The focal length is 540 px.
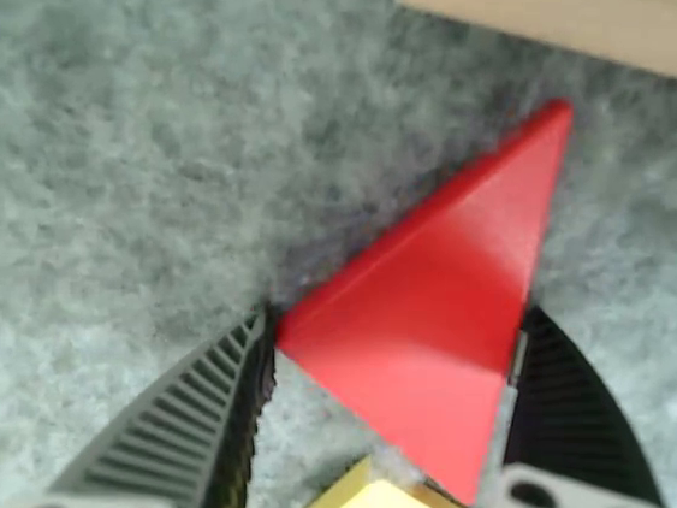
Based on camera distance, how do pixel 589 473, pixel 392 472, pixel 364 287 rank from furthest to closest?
pixel 392 472, pixel 364 287, pixel 589 473

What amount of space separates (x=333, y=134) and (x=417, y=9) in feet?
0.079

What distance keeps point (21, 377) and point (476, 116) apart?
108 mm

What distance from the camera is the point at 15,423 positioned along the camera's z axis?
0.398 ft

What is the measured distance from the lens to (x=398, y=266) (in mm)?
108

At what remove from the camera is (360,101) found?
9.4 cm

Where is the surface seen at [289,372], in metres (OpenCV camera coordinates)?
(-0.011, 0.027, 0.123)

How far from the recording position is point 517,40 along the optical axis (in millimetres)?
92

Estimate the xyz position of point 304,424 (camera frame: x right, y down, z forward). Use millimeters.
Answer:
(-8, 40, 129)

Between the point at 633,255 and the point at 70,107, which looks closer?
the point at 70,107

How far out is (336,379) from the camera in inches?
4.66

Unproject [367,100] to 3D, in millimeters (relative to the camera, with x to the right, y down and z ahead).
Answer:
(5, -27, 94)

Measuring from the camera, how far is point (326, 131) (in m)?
0.096

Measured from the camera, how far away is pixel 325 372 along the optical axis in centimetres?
11.8

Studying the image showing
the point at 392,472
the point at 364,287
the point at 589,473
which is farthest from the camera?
the point at 392,472

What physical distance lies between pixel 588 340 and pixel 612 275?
0.056ft

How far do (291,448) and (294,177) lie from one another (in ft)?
0.225

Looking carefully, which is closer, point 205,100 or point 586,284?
point 205,100

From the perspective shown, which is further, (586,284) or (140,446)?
(586,284)

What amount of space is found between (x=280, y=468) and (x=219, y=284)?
53 mm

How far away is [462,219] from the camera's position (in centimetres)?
10.5

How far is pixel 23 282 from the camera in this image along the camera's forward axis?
10.5 centimetres

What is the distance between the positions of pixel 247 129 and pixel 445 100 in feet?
0.115
